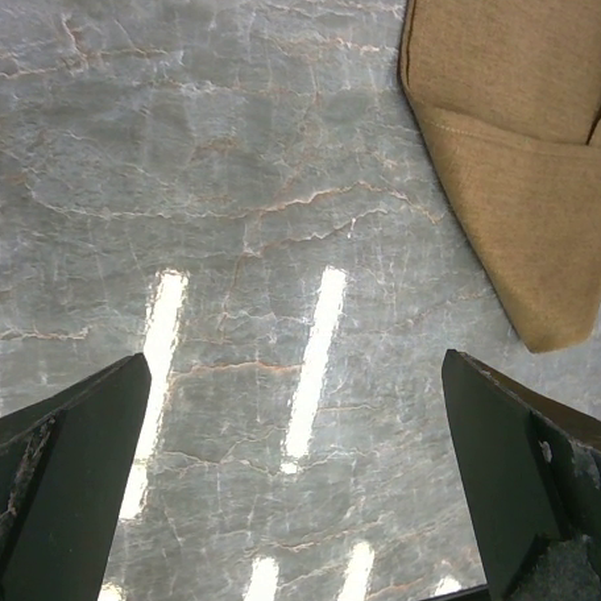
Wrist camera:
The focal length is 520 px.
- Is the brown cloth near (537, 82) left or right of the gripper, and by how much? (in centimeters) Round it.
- Right: 17 cm
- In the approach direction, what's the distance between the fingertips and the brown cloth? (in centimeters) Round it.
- 27 cm
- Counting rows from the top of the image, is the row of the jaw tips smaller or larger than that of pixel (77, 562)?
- Smaller
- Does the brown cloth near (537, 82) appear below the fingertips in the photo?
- No
